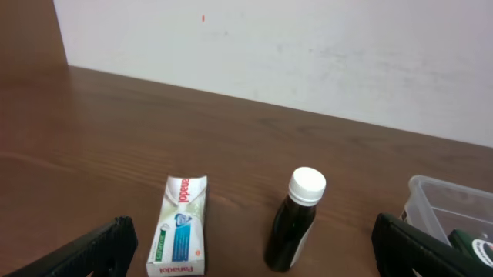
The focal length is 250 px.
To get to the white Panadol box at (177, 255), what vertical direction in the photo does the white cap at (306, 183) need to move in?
down
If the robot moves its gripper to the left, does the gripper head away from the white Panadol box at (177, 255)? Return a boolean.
False
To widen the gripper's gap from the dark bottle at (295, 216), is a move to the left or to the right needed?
left
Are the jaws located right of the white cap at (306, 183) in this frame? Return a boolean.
False
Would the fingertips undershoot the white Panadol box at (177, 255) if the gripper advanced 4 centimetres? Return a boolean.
True
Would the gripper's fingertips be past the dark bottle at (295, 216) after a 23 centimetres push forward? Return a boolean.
True
